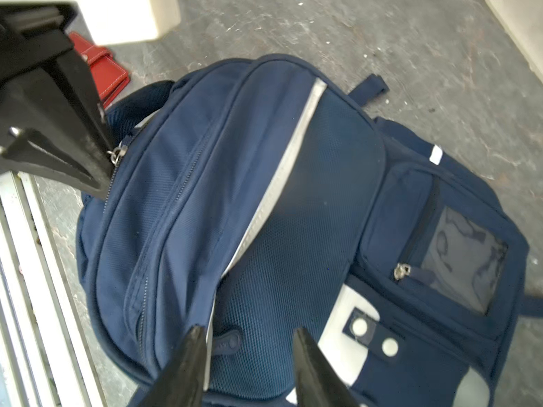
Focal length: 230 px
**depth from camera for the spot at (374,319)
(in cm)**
Around 22.0 cm

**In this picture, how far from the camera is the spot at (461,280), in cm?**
Around 25.2 cm

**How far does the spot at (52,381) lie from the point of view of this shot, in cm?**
Around 24.3 cm

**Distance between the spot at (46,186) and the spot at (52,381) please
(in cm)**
Around 21.9 cm

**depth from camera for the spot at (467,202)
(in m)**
Around 0.263 m

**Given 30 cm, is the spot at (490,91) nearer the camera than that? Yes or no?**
No

